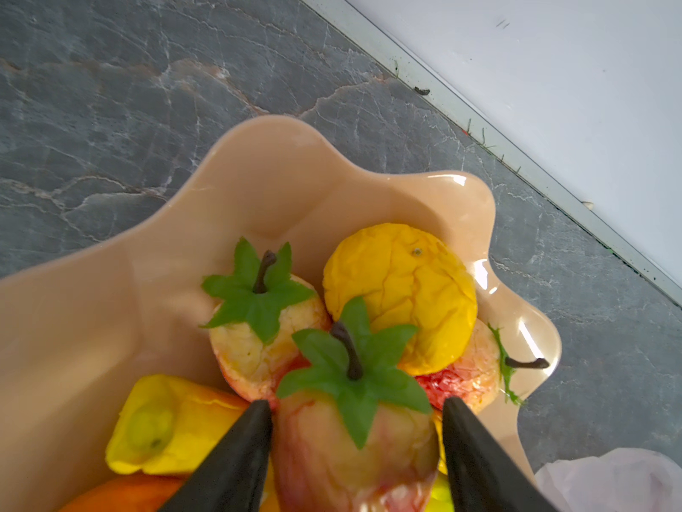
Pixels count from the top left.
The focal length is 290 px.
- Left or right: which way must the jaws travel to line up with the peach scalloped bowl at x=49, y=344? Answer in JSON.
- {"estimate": "left"}
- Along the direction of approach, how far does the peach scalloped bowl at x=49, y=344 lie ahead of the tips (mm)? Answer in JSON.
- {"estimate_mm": 8}
